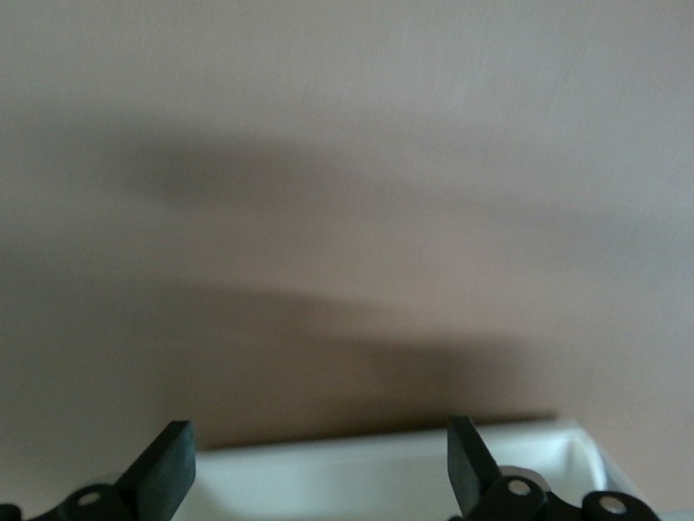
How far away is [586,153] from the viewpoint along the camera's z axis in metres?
0.233

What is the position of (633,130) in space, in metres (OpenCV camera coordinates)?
(0.155, -0.070, 0.230)

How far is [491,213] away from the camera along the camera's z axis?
0.241 meters

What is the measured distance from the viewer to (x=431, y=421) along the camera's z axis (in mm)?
282

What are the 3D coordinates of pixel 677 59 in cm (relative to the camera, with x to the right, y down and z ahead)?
(17.1, -10.4, 22.0)

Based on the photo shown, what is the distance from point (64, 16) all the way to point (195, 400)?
215mm

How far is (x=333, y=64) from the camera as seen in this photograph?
21.3cm

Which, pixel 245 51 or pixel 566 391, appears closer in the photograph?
pixel 245 51

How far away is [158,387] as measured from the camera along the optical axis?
0.264m

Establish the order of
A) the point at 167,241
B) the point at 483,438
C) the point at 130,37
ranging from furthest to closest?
the point at 483,438, the point at 167,241, the point at 130,37

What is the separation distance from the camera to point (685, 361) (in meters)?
0.278

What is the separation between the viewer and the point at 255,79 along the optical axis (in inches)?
8.37

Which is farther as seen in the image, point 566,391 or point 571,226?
point 566,391

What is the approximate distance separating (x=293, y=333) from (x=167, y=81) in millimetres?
150

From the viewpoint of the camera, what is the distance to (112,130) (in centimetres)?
21.6

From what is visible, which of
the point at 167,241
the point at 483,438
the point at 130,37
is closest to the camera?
the point at 130,37

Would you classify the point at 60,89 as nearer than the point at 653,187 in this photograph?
Yes

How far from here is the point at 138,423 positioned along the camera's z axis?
271 mm

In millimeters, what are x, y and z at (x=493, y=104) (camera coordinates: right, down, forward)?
(76, -81, 223)

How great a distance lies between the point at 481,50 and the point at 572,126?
64mm

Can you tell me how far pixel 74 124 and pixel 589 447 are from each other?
0.339 m

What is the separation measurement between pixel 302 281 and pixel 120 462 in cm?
17.6

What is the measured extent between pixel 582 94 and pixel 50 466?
38.9cm
